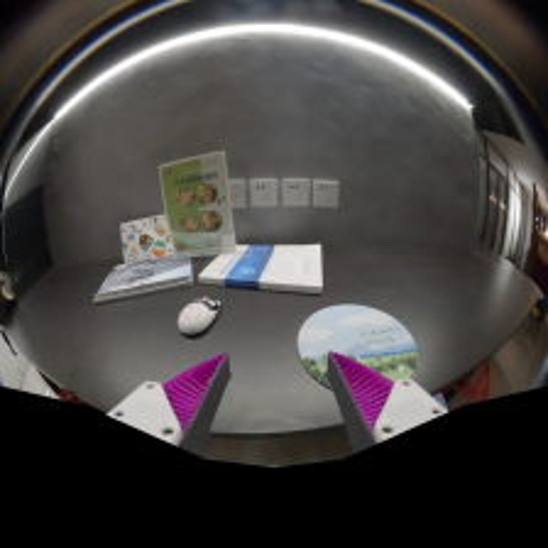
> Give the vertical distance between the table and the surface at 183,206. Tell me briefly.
Its height is 0.180 m.
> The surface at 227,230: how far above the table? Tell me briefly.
It's 0.094 m up.
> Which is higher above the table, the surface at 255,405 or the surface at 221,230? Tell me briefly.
It's the surface at 221,230.
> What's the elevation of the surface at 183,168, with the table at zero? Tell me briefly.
Its height is 0.299 m.
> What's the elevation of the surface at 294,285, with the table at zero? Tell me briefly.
It's 0.017 m up.
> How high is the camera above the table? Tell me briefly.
It's 0.252 m up.
